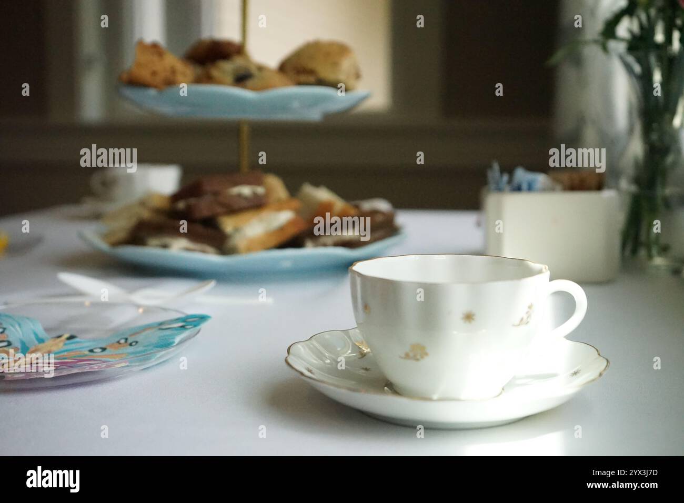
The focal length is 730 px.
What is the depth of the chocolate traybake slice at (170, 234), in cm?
78.1
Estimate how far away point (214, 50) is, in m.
0.932
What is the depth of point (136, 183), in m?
1.370
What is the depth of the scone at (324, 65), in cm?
90.1
